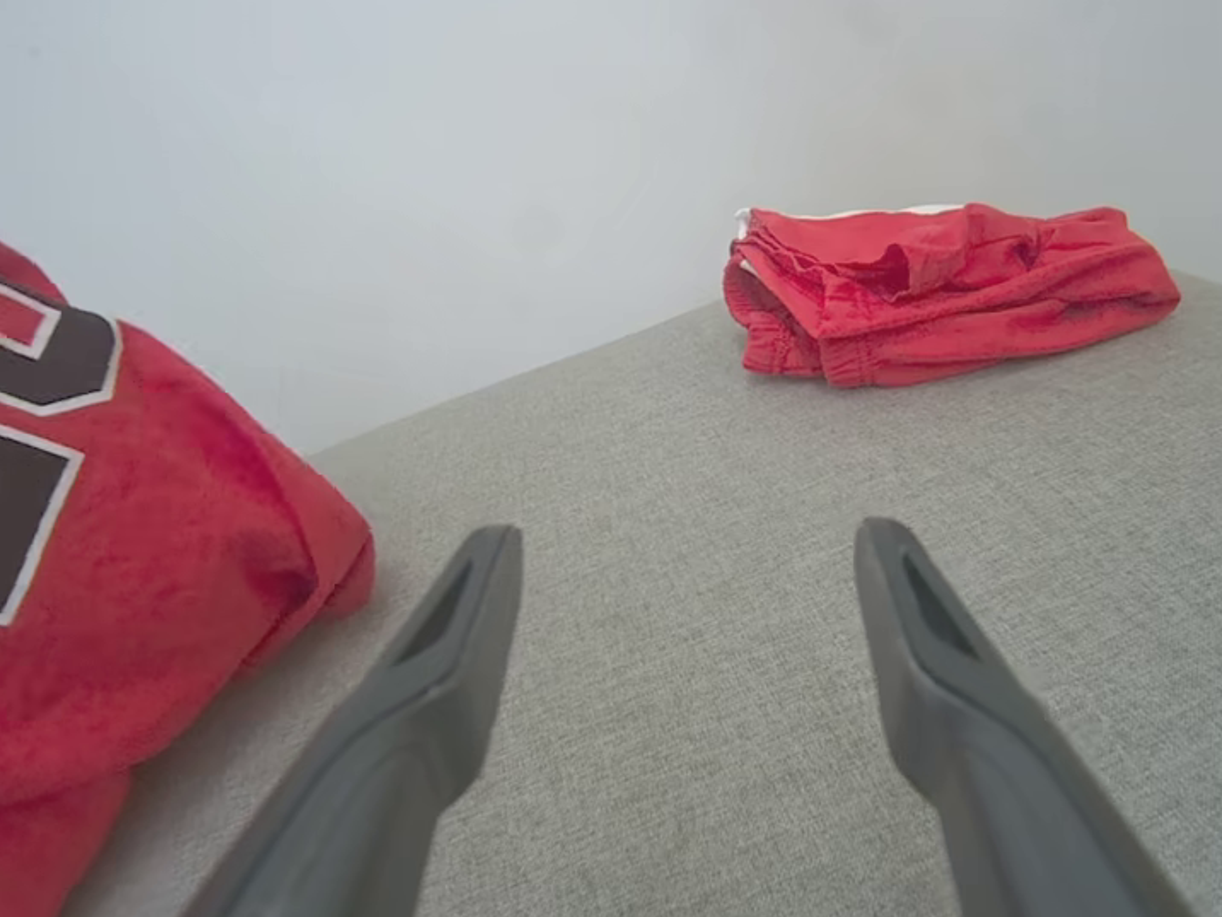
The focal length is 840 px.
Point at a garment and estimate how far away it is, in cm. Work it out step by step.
Position in the image: (872, 296)
Opposite edges: (726, 300), (1176, 289)
Size in pixels = √((1176 − 726)² + (300 − 289)²) = 450 px
Physical size ≈ 18.9 cm
Distance = focal length × physical size ÷ size in pixels = 840 × 18.9 ÷ 450 = 35.3 cm
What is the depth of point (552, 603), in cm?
27.3
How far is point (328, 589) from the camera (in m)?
0.276
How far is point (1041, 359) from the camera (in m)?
0.329
